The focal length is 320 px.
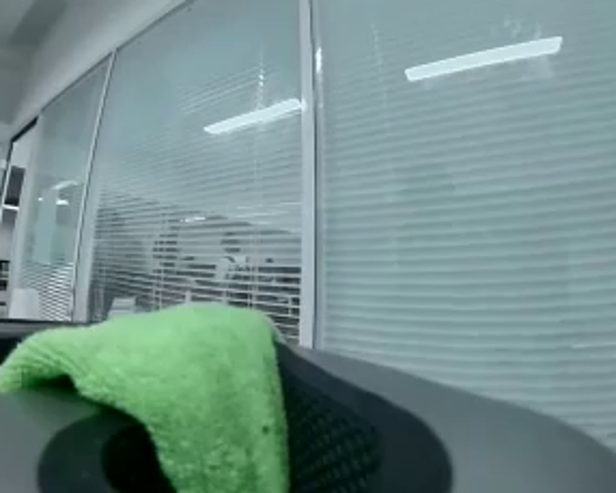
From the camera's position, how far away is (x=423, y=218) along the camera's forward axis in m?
0.615

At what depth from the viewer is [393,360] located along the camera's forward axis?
630 mm

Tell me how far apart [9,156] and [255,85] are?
296.9 cm

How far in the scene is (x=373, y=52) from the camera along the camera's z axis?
2.177 feet

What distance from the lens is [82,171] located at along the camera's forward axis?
4.127ft

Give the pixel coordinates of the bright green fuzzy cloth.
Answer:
[205, 442]

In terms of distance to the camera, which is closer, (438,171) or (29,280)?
(438,171)

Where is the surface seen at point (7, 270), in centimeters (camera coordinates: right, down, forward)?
(-262.0, 32.9, 219.3)

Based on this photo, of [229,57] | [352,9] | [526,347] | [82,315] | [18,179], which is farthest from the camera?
[18,179]

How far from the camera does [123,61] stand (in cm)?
117.9

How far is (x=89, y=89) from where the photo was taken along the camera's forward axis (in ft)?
4.360

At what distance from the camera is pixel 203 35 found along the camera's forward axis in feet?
3.058

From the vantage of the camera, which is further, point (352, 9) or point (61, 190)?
point (61, 190)

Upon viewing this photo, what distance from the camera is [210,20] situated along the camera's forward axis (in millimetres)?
926

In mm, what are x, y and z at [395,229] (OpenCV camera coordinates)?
(170, -31, 639)

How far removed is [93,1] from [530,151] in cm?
251.9

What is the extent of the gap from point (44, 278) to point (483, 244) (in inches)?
73.74

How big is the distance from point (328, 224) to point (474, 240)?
11.40 inches
